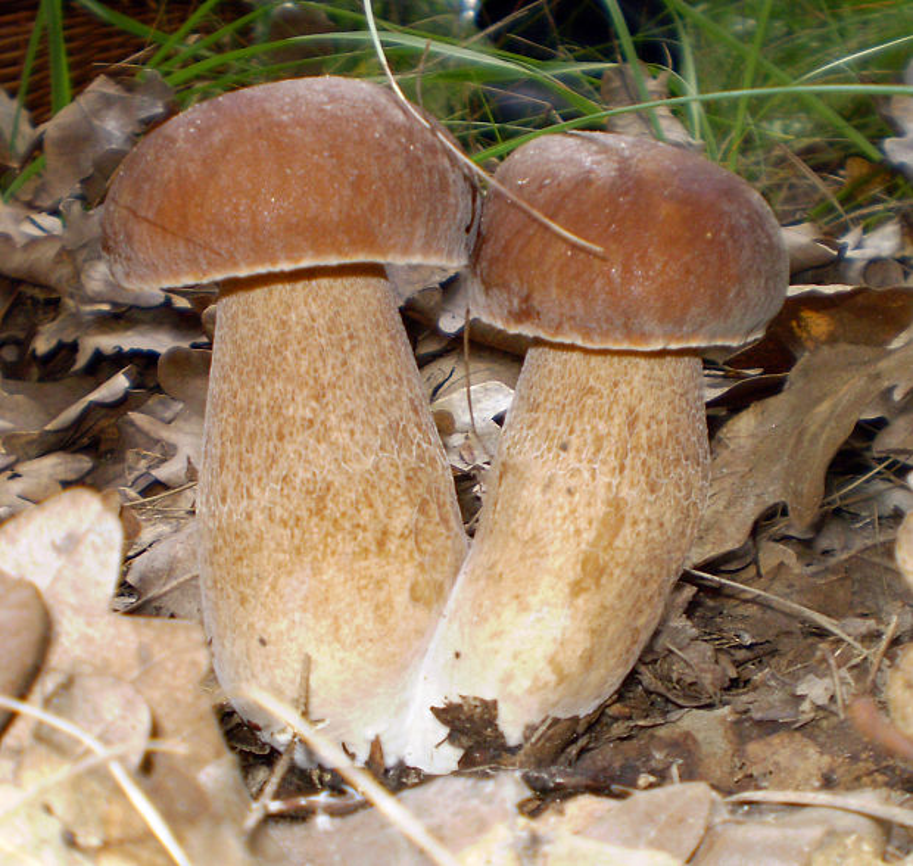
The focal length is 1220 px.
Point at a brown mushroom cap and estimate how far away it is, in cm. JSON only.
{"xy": [286, 189], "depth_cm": 23.6}
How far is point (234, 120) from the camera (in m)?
0.240
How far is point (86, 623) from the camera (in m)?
0.230
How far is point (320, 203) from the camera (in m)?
0.236
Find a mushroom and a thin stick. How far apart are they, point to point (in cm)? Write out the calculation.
Mushroom: at (309, 383), depth ≈ 26.4 cm
Thin stick: at (784, 607), depth ≈ 29.3 cm
Offset in the image plane ≈ 12.2 cm
Depth offset = 29.3 - 26.4 = 2.9 cm
Total distance = sqrt(offset in the image plane^2 + depth offset^2) = sqrt(12.2^2 + 2.9^2) = 12.5 cm
